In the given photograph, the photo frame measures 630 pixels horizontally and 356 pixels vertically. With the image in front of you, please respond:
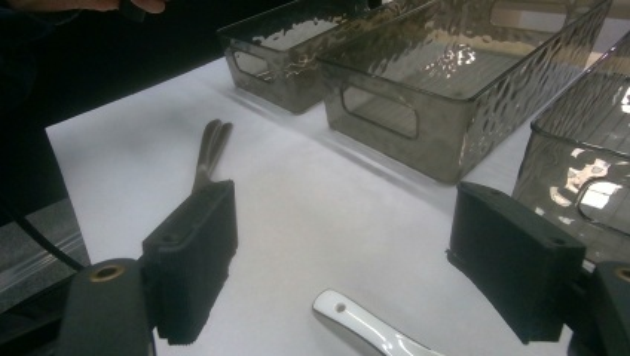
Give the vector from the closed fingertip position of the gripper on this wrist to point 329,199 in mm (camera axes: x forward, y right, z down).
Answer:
(155, 3, 11)

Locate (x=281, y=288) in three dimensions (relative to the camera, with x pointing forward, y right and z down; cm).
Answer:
(21.3, -2.2, 7.3)

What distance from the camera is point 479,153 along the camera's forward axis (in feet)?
0.85

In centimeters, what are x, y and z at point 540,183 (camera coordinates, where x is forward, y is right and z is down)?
(18.7, 13.2, 0.3)

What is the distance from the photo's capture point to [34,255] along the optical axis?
1277mm

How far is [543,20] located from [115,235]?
495mm

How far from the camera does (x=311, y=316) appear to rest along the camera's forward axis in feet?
0.64

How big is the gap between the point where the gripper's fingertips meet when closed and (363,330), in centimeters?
10.1

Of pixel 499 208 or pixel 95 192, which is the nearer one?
pixel 499 208

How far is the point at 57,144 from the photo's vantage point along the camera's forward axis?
0.42m

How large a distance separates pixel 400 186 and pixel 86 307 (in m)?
0.24

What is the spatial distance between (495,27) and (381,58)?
0.562 feet

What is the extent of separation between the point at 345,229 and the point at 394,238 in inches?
1.42

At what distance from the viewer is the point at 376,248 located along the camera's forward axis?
0.23 metres

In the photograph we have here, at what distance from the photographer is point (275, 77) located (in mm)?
363

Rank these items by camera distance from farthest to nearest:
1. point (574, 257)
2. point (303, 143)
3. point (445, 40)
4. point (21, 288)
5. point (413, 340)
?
point (21, 288), point (445, 40), point (303, 143), point (413, 340), point (574, 257)

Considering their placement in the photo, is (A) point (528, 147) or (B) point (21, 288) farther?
(B) point (21, 288)

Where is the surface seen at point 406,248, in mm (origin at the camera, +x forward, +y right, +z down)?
(221, 63, 48)

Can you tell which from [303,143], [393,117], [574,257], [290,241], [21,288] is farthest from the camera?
[21,288]

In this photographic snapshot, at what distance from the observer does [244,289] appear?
21.6cm

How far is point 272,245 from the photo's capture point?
24.1 centimetres

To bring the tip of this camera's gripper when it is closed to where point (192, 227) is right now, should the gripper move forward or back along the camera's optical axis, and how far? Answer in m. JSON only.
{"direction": "back", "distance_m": 0.042}

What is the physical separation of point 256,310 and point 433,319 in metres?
0.11

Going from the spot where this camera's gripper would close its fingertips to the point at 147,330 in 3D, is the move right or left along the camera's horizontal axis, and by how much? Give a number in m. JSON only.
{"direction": "left", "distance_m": 0.035}

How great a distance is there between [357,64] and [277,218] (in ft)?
0.61

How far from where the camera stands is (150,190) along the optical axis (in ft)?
1.03
